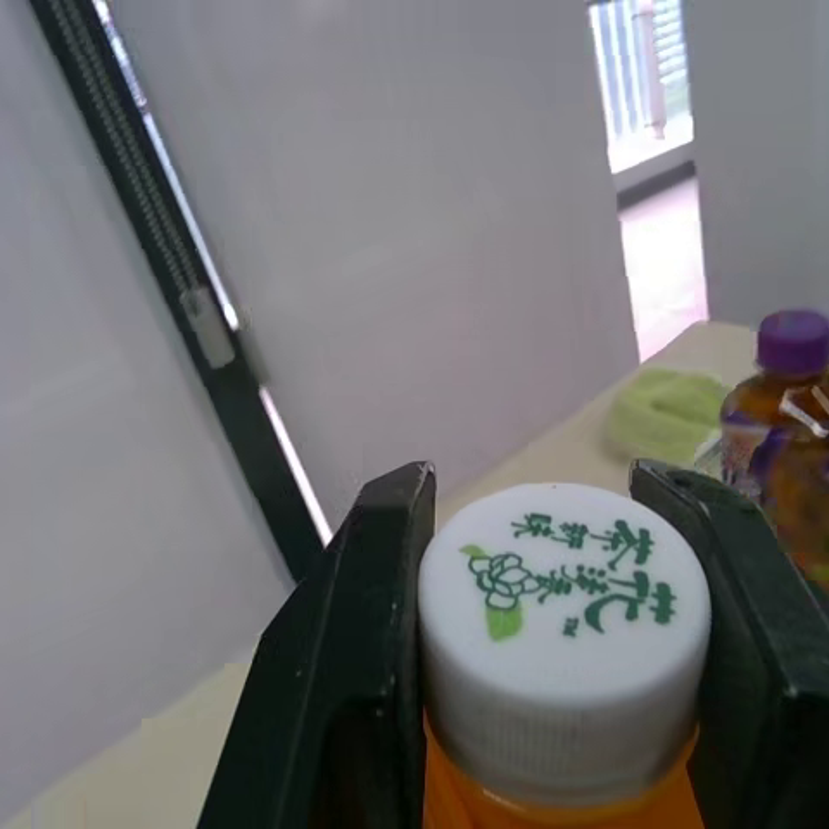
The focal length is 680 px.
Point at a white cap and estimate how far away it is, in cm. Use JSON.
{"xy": [567, 605], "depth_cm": 6.9}
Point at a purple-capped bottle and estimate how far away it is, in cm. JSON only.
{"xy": [797, 422], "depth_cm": 28.6}
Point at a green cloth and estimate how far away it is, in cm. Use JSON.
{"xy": [664, 413], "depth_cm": 75.2}
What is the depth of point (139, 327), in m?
0.649
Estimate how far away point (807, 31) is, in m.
0.868
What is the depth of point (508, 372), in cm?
100.9
